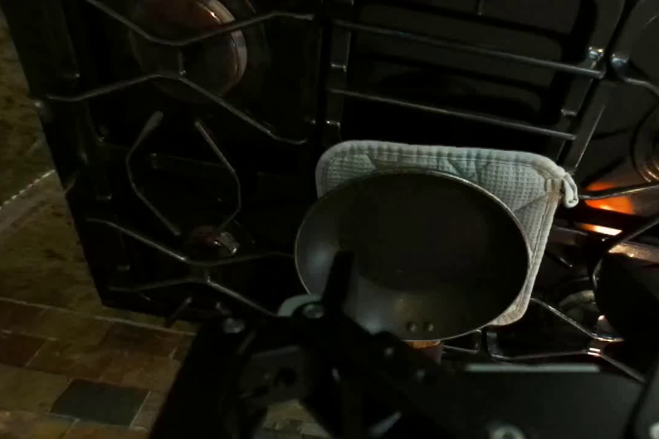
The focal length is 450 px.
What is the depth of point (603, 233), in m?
0.417
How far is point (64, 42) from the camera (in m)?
0.374
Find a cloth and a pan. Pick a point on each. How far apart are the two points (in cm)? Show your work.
Cloth: pixel (517, 174), depth ~ 35.4 cm
Pan: pixel (424, 236), depth ~ 38.7 cm
Gap across the image ~ 8.7 cm
Depth gap = 38.7 - 35.4 = 3.3 cm
Total distance = sqrt(gap across the image**2 + depth gap**2) = sqrt(8.7**2 + 3.3**2) = 9.3 cm
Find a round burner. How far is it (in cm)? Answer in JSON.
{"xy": [210, 61], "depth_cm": 37.1}
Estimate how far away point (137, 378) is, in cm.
57.2
